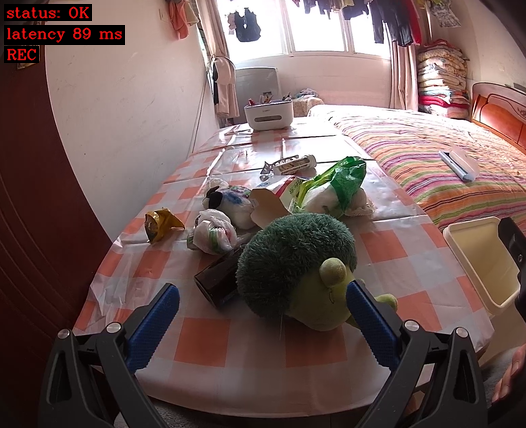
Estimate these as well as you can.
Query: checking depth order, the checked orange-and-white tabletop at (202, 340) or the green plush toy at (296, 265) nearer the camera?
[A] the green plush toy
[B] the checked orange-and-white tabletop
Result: A
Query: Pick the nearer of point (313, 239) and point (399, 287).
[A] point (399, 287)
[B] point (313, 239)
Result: B
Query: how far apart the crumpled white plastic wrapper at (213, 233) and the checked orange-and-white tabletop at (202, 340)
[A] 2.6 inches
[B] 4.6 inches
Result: B
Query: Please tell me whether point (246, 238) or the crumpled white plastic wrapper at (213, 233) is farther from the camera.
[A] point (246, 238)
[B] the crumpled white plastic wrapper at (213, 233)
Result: A
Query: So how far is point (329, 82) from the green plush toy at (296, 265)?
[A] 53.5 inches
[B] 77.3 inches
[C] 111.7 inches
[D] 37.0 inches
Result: C
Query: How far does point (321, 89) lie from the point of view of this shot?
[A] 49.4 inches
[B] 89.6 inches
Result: B
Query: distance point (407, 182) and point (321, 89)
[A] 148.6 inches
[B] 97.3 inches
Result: B
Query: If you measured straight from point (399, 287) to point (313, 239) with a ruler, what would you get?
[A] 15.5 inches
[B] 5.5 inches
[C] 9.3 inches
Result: B
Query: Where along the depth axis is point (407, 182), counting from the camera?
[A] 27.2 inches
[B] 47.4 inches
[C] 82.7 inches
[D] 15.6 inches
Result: D
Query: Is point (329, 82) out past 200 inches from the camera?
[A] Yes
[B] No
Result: B
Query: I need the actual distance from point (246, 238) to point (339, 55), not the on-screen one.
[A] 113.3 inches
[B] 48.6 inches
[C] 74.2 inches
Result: A
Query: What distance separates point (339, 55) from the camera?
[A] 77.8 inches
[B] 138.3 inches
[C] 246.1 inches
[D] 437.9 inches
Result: A
